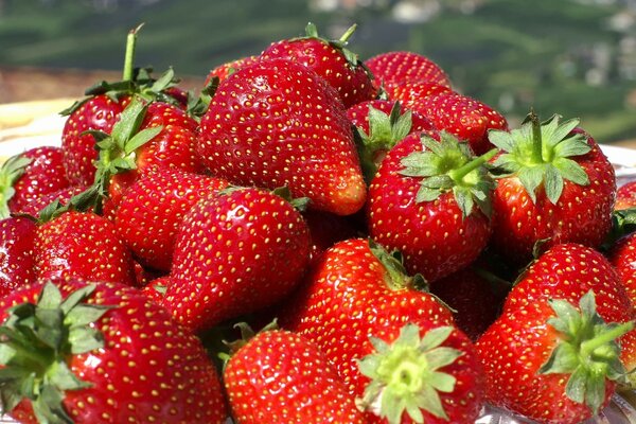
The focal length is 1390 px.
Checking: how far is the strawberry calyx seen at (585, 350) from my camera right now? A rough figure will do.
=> 31 cm
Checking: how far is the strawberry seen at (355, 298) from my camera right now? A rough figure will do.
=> 31 cm
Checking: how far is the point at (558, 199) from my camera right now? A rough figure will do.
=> 34 cm
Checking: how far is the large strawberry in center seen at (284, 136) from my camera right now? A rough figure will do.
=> 33 cm
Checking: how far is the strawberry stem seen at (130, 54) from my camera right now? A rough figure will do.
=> 39 cm
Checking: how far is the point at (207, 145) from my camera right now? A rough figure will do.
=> 34 cm
